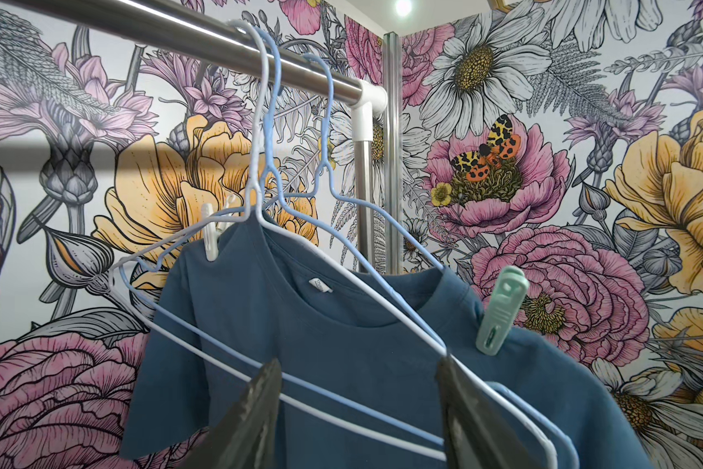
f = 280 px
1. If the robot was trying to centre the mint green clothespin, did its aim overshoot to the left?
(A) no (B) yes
(B)
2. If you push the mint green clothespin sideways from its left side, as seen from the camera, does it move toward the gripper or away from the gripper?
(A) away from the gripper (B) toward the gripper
(A)
